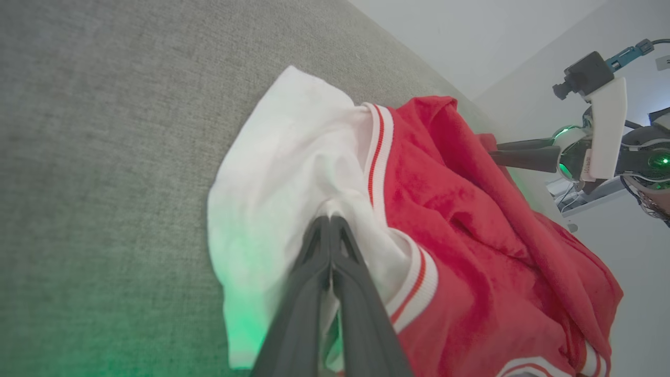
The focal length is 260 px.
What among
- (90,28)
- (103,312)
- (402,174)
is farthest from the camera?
(402,174)

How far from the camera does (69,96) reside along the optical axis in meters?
0.076

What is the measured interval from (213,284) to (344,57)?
0.163 metres

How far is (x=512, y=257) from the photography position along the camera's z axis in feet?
0.612

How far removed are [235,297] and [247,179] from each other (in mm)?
40

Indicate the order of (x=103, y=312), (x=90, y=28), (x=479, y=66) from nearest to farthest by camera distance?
(x=103, y=312) < (x=90, y=28) < (x=479, y=66)

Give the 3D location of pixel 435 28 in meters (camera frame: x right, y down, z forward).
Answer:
(0.212, -0.313, 0.514)

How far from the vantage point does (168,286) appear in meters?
0.072

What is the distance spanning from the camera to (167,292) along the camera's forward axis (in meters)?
0.071

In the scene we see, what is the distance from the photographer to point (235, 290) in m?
0.078

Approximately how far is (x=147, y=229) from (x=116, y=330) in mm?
26

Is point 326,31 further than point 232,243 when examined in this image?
Yes

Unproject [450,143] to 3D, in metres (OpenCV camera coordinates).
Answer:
(0.085, -0.027, 0.181)

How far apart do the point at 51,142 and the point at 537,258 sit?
27.1 cm

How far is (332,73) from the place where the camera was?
16.0 cm

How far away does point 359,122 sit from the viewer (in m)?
0.132

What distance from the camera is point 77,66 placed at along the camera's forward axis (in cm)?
8.1

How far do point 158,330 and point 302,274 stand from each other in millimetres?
41

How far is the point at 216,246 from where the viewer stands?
8.2 cm

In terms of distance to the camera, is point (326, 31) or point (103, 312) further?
point (326, 31)

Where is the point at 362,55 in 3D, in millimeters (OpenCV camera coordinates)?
(24, -97, 197)

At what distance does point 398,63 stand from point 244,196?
0.200 metres
